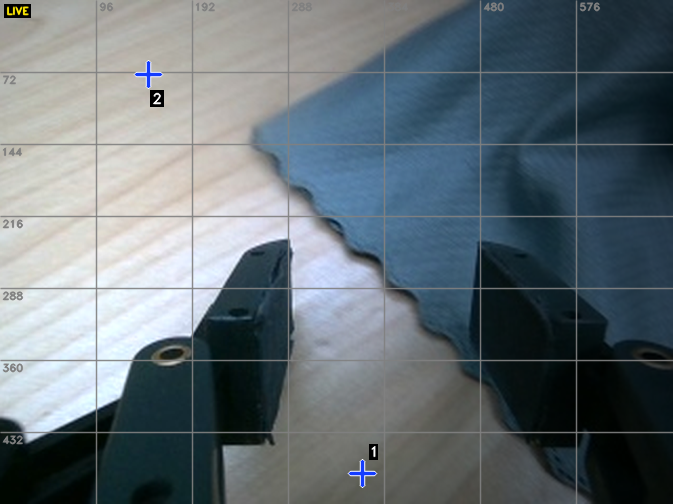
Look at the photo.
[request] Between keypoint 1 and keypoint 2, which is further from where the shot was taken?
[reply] keypoint 2
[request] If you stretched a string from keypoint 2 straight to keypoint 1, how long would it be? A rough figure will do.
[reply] approximately 6 inches
